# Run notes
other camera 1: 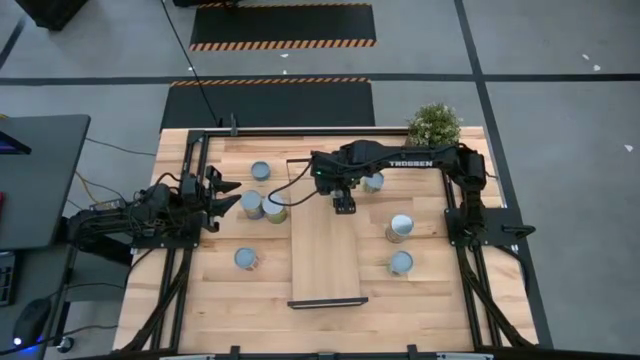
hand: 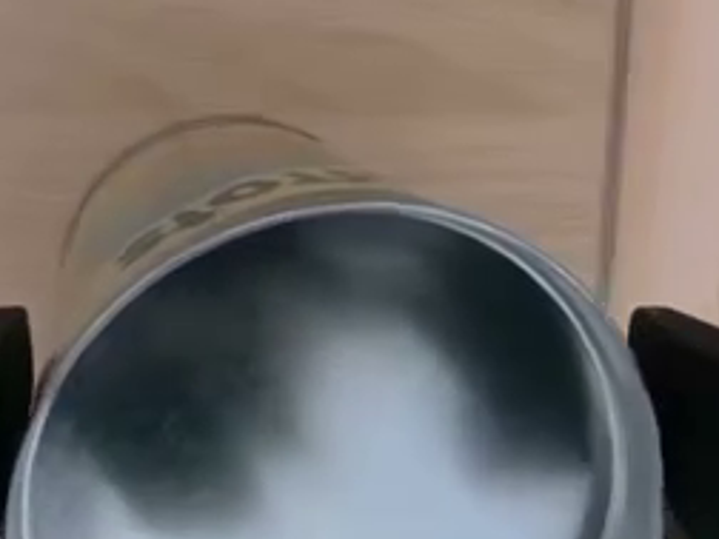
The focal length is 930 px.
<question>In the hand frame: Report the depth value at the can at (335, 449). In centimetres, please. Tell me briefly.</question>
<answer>Maybe 10.0 cm.</answer>
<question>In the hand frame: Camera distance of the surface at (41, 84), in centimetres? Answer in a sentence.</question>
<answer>It's about 17.2 cm away.</answer>
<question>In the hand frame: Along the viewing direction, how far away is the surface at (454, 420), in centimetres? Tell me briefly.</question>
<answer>Somewhere near 10.2 cm.</answer>
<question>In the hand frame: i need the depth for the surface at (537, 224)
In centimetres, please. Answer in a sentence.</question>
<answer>The surface at (537, 224) sits about 20.5 cm away.</answer>
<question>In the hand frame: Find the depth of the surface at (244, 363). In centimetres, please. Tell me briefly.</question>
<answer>Around 9.6 cm.</answer>
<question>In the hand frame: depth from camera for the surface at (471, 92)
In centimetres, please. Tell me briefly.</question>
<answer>Somewhere near 19.4 cm.</answer>
